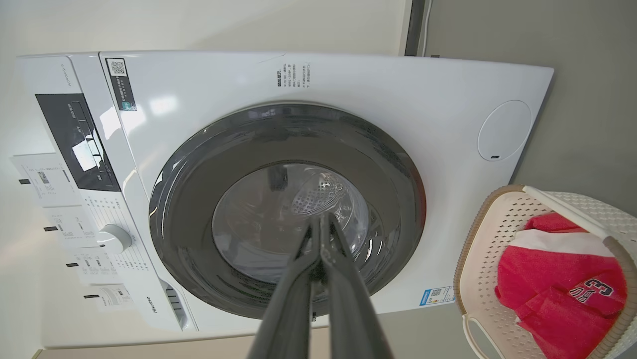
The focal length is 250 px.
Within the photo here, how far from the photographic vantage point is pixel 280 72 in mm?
340

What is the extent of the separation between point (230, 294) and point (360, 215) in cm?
31.4

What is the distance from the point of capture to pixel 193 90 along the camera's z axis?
0.339 m

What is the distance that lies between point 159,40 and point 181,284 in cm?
55.4

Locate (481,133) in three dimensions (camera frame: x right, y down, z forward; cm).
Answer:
(27.4, -7.9, 40.5)

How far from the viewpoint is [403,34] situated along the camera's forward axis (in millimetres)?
616

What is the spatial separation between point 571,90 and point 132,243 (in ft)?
2.693

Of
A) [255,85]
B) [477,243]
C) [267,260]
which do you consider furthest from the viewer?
[267,260]

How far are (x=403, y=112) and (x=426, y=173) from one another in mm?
123

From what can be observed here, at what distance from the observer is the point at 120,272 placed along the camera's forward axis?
1.610 feet

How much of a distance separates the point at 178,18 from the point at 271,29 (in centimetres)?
21.3

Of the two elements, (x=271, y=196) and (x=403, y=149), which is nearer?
(x=403, y=149)

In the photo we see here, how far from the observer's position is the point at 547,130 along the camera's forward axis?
41.8cm

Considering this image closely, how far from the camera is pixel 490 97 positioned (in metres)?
0.378

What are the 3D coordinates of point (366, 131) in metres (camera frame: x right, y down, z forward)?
(0.068, -0.068, 0.344)

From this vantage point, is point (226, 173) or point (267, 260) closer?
point (226, 173)

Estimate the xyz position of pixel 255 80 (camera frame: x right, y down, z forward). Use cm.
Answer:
(-8.9, -14.1, 34.1)

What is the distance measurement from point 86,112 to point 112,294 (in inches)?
20.02

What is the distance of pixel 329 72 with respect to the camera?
0.343m

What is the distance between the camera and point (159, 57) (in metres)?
0.317

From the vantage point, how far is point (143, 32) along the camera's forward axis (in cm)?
54.8

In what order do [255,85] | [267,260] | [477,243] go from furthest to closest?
[267,260], [477,243], [255,85]

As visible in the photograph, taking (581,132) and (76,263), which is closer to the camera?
(581,132)
